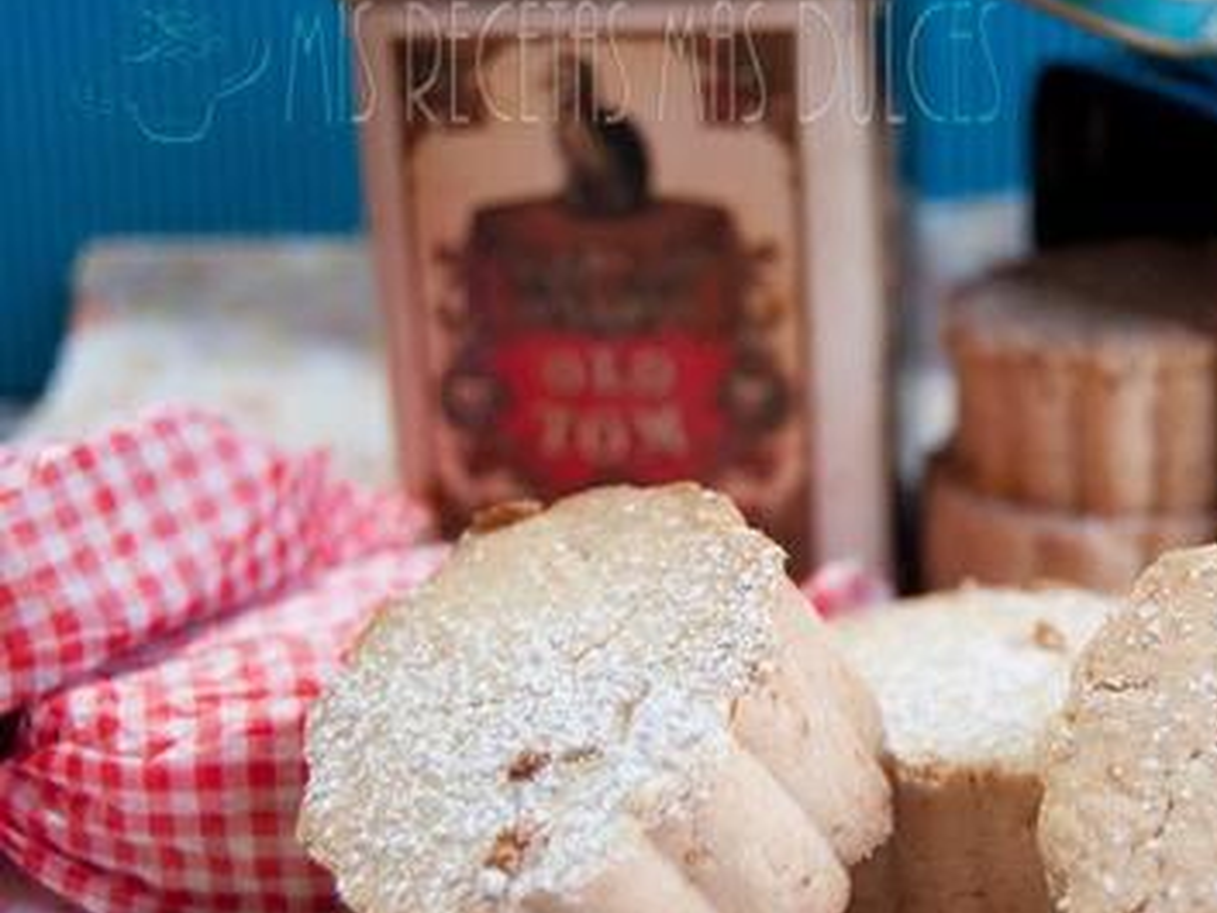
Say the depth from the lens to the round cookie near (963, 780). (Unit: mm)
approx. 375 millimetres
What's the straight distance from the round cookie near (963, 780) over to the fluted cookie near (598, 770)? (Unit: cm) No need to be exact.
approx. 4 centimetres
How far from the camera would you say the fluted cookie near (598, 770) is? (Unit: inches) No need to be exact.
approx. 14 inches
